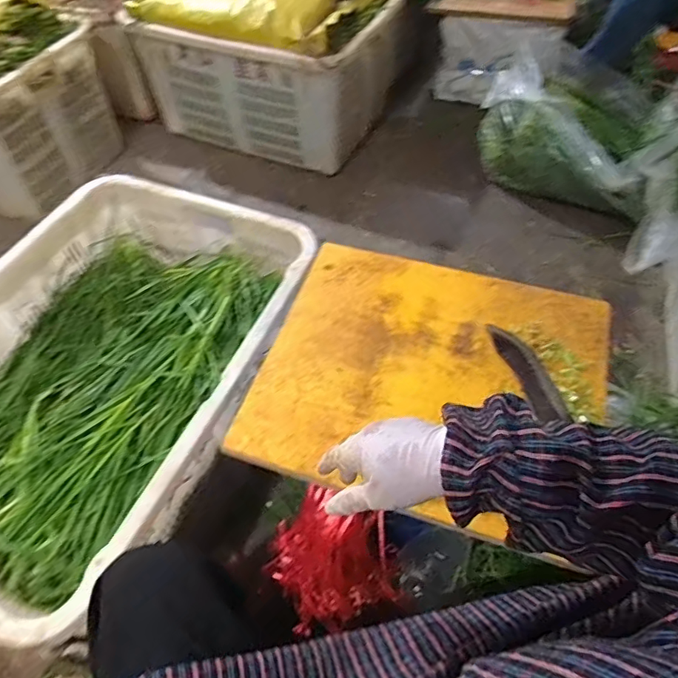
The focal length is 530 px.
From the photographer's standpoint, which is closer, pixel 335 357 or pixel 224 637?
pixel 224 637

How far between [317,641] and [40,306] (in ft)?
2.554

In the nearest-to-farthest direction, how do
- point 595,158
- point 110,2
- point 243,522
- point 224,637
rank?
point 224,637 → point 243,522 → point 595,158 → point 110,2

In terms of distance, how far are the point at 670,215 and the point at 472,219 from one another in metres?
0.531

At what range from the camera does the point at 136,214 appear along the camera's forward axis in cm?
106.9

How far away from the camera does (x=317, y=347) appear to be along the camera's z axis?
2.302 feet

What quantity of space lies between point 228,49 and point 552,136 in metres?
0.870

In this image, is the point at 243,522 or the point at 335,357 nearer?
the point at 335,357

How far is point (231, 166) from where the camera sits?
175.3 cm

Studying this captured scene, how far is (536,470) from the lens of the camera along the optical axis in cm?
35.8

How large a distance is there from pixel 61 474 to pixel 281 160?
1125 millimetres

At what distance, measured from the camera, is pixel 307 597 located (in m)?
0.630

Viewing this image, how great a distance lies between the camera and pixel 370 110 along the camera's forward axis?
1.647m

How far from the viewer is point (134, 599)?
0.459 m

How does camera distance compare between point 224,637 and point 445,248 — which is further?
point 445,248

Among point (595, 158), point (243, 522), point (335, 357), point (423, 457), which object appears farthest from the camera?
point (595, 158)

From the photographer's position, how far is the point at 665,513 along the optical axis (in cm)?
33.5

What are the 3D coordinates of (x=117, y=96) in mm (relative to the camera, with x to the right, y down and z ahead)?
(-734, -803, 1758)

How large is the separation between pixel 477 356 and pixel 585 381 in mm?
132

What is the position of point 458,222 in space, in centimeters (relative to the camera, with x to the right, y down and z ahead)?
(37.8, -36.8, 167.6)

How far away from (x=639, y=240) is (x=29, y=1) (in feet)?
5.367

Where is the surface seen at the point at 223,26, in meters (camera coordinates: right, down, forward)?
(-0.292, -0.794, 1.348)

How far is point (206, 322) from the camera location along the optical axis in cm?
89.3
